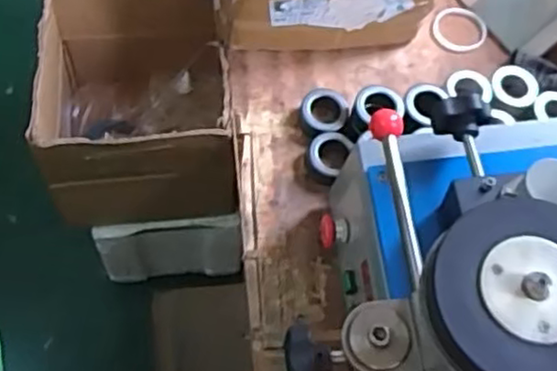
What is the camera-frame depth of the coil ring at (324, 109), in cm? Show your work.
Opposite edges: (299, 112), (349, 112)
Real span parallel to the image plane ≈ 7.4 cm
Apparent span = 349 − 299 = 50 px
Focal length ≈ 670 px
Depth = focal length × real span / apparent span = 670 × 7.4 / 50 = 99.2 cm
